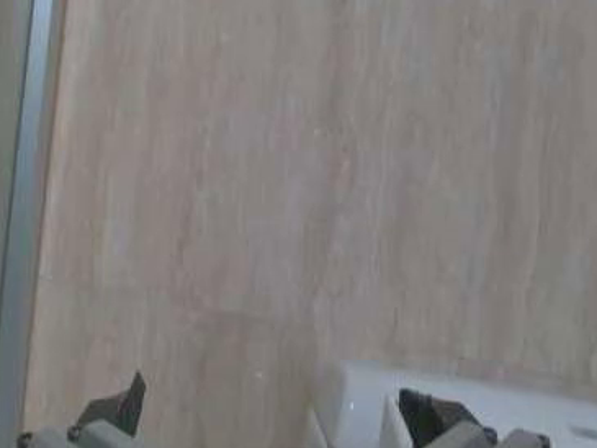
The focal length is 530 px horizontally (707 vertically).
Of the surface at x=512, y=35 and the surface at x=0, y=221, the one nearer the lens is the surface at x=0, y=221.
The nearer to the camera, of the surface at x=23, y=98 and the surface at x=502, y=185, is the surface at x=23, y=98.
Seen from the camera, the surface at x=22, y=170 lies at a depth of sixty-one centimetres.
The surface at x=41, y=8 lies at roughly sixty-two centimetres from the camera.
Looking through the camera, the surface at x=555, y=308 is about seventy-six centimetres away.
